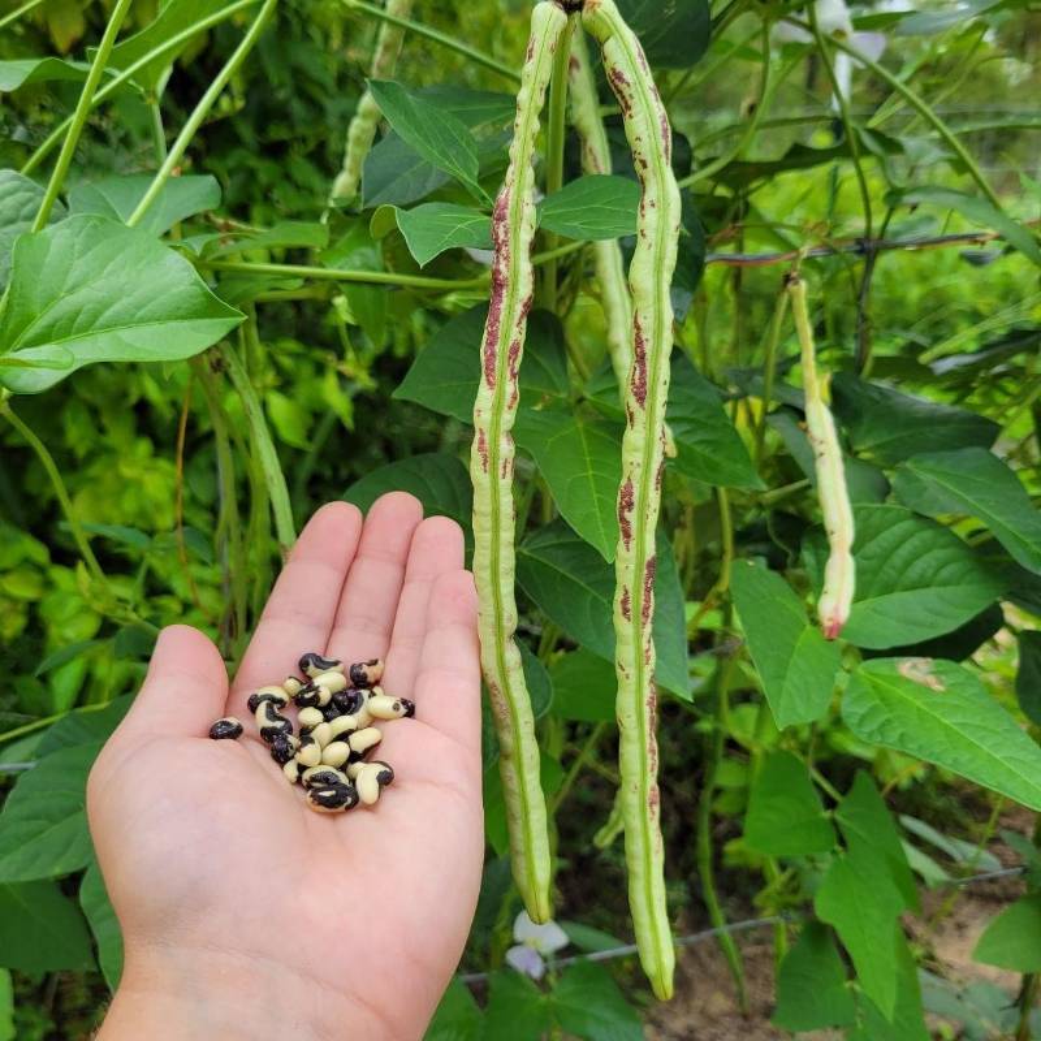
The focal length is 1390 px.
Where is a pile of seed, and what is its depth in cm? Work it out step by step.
Position in the image: (327, 729)
Edges: (262, 687), (392, 773)
Apparent size = sqrt((392 - 262)^2 + (773 - 687)^2) = 156 px
Physical size ≈ 4.8 cm
Distance = focal length * physical size / apparent size = 1390 * 4.8 / 156 = 42.8 cm
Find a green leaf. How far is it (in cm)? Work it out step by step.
Position in the image: (594, 597)
Edges: (519, 545), (686, 653)
Apparent size = sqrt((686 - 519)^2 + (653 - 545)^2) = 199 px
Physical size ≈ 6.2 cm
Distance = focal length * physical size / apparent size = 1390 * 6.2 / 199 = 43.3 cm
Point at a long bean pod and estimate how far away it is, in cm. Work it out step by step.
Position in the image: (826, 475)
Edges: (798, 275), (839, 631)
Apparent size = sqrt((839 - 798)^2 + (631 - 275)^2) = 358 px
Physical size ≈ 11.8 cm
Distance = focal length * physical size / apparent size = 1390 * 11.8 / 358 = 45.8 cm
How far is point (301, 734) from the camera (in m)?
0.439
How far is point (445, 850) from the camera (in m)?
0.404
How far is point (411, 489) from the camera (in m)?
0.461
